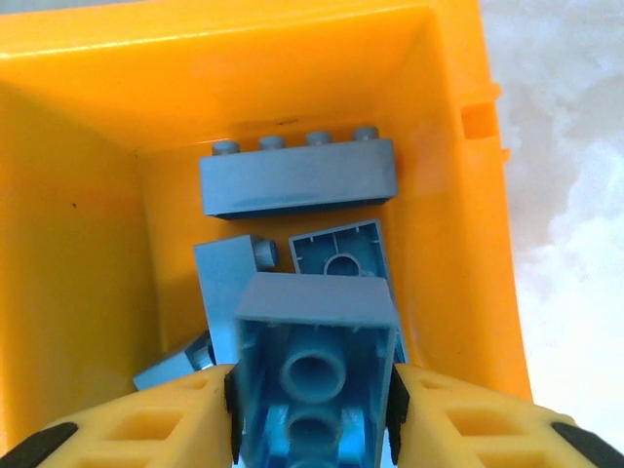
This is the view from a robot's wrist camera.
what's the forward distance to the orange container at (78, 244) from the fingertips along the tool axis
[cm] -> about 3 centimetres
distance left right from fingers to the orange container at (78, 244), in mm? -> left 71 millimetres
